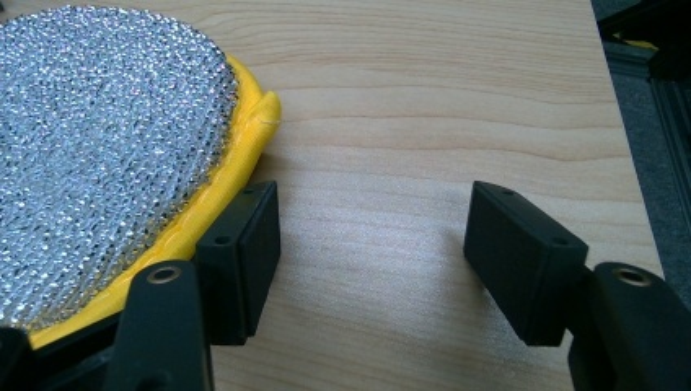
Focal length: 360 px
Q1. Tell me the distance from the viewpoint to the point at (113, 149). (Unit: cm) No need to be exact. Number only.
A1. 9

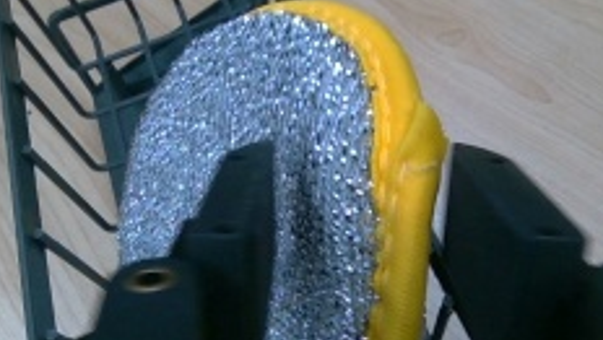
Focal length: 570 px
Q2. Tell me the distance from the viewpoint to the point at (196, 185). (Unit: cm) No need to be exact. Number only.
A2. 13

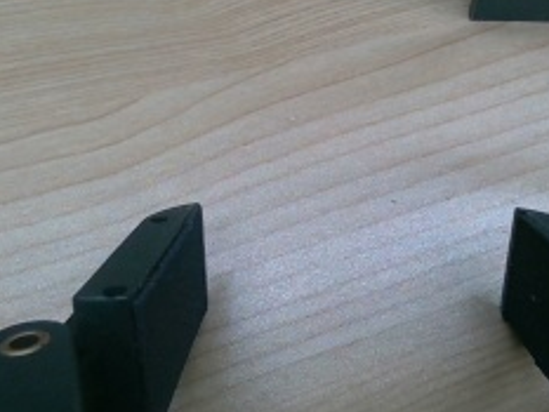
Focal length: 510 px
Q3. Tell me the distance from the viewpoint to the point at (524, 15). (Unit: cm) No need to be exact. Number only.
A3. 15

